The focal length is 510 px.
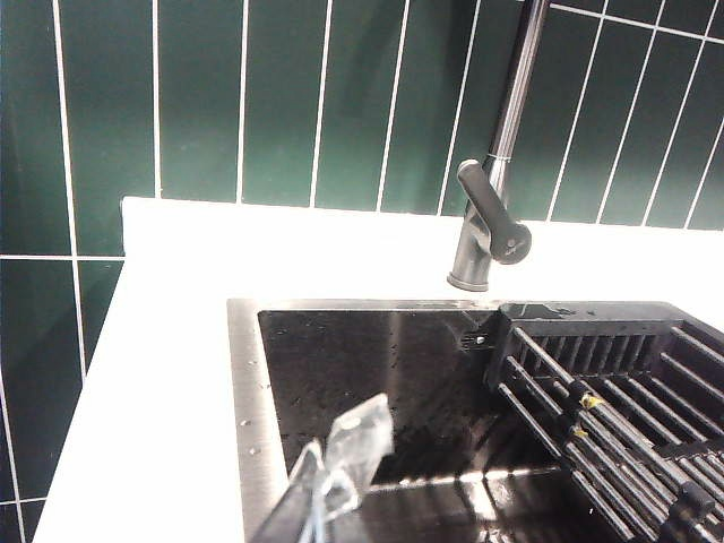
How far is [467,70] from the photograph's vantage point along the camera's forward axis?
0.550 m

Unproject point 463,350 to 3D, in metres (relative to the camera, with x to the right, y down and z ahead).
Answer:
(0.091, 0.077, 0.509)

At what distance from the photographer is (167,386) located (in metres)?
0.329

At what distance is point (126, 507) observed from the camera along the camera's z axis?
0.787 ft

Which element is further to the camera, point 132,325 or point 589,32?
point 589,32

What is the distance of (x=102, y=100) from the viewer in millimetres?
463

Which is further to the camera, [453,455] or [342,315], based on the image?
[453,455]

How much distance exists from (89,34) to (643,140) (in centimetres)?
62.2

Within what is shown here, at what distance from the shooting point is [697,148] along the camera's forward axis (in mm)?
682

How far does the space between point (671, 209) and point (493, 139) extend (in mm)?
357

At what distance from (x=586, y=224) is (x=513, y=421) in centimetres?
28.4

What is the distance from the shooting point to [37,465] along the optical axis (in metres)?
0.581

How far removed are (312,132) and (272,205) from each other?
0.087 metres

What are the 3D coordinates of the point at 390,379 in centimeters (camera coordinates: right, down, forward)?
(1.8, 10.4, 49.8)

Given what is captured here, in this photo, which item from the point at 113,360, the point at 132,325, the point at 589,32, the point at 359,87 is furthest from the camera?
the point at 589,32

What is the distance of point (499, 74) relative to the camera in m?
0.563

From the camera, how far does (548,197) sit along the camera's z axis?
2.117 feet
